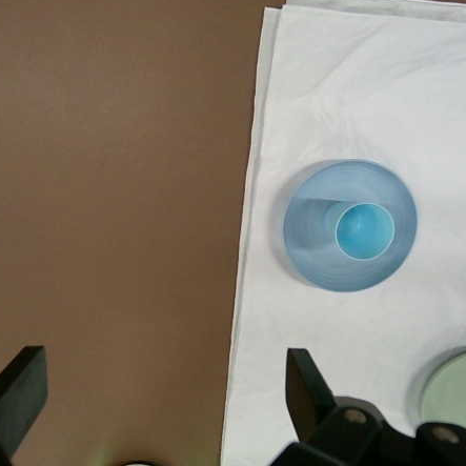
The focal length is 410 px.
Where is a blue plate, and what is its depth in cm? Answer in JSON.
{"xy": [310, 245], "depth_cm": 61.0}
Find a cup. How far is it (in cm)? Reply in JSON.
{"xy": [363, 230], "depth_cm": 56.9}
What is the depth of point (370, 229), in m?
0.561
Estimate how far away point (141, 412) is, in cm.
67.5
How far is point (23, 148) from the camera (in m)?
0.599
